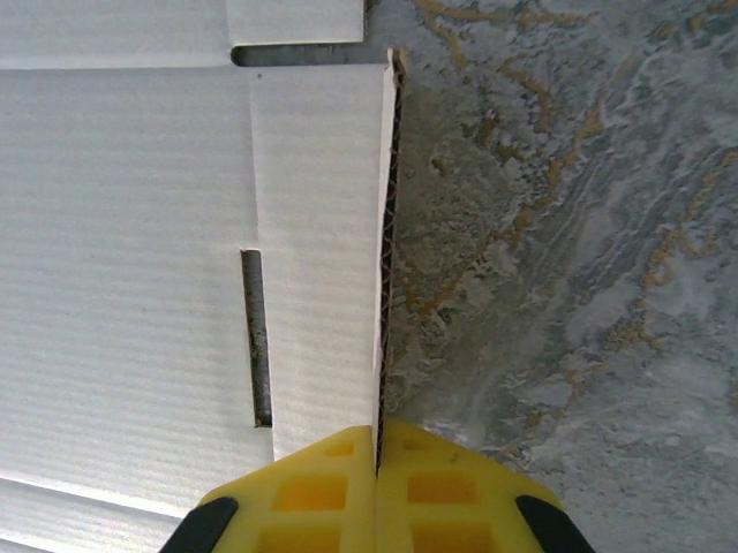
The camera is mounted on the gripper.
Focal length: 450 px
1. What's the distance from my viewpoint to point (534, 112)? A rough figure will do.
The depth is 9 centimetres.
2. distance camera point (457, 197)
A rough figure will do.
Roughly 10 centimetres.
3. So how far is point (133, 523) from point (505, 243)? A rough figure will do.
My estimate is 15 centimetres.
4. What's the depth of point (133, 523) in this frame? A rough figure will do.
It's about 15 centimetres away.
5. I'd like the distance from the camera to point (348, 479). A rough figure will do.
7 centimetres or so.
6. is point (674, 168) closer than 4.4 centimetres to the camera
No.
